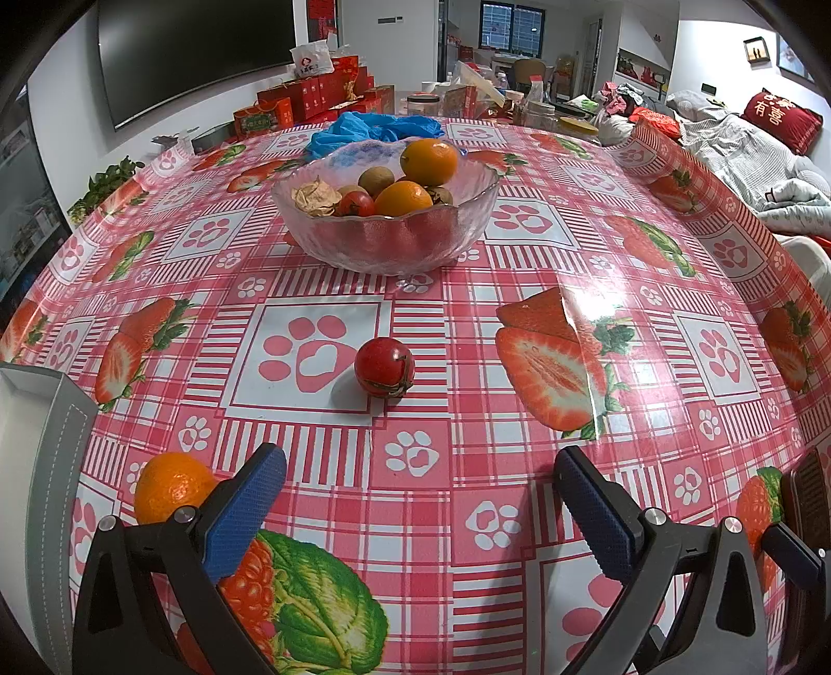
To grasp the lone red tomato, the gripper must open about 1 inch.
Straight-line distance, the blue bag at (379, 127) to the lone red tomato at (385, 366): 13 inches.
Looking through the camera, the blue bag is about 12 inches away.
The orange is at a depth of 3 inches.
